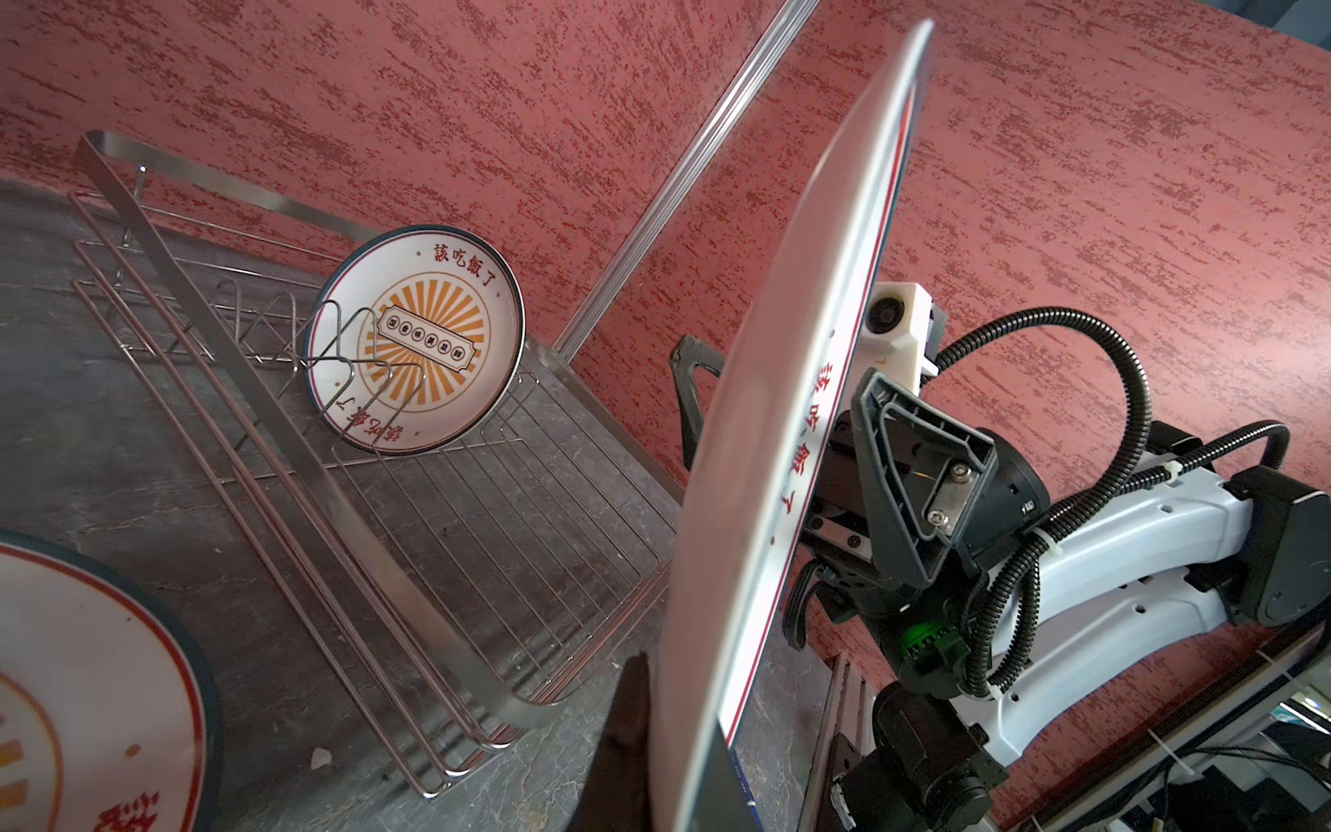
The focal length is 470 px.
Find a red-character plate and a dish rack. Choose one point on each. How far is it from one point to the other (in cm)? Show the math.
Red-character plate: pixel (413, 333), depth ≈ 37.4 cm
Dish rack: pixel (464, 567), depth ≈ 35.8 cm
Gap across the image ≈ 17.6 cm
Depth gap = 37.4 − 35.8 = 1.6 cm
Distance = √(gap across the image² + depth gap²) = √(17.6² + 1.6²) = 17.7 cm
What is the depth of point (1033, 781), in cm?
62.9
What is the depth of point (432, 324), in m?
0.38
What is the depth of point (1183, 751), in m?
0.56
